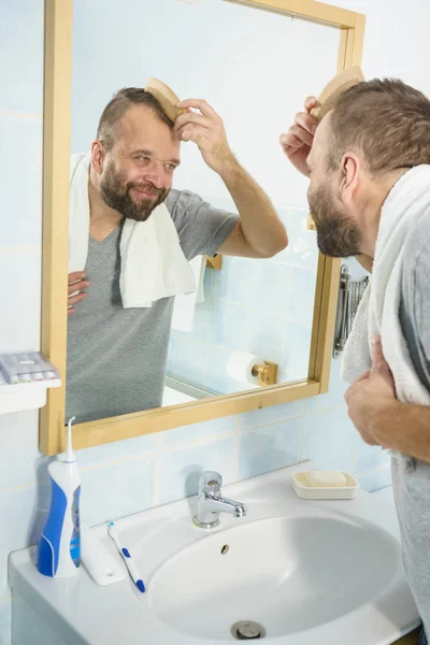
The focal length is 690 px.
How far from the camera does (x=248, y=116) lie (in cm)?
135

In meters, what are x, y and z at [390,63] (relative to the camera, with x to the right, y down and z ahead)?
(0.41, -0.60, 1.60)

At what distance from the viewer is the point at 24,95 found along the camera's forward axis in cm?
104

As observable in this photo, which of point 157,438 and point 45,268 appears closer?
point 45,268

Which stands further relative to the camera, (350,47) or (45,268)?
(350,47)

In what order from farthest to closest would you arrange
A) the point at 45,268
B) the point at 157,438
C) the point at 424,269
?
1. the point at 157,438
2. the point at 45,268
3. the point at 424,269

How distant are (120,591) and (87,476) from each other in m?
0.23

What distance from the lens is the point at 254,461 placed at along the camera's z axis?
1.54 metres

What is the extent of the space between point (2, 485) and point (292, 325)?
0.71 m

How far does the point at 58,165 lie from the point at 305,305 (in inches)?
27.7

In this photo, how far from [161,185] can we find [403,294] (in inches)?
19.3

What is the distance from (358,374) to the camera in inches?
48.5

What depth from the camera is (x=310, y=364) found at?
1.61 m

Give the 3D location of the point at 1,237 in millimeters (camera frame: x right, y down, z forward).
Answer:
(-330, -132, 1062)

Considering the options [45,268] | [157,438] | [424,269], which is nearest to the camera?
[424,269]

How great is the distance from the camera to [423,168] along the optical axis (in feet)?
3.44

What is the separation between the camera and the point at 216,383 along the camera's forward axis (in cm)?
141

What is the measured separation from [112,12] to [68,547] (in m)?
0.87

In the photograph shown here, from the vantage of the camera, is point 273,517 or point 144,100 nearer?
point 144,100

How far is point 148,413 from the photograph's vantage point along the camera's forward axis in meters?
1.30

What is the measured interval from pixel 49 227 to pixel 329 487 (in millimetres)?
828

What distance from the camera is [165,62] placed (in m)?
1.19

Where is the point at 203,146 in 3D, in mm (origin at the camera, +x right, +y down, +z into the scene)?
(-21, -325, 1270)
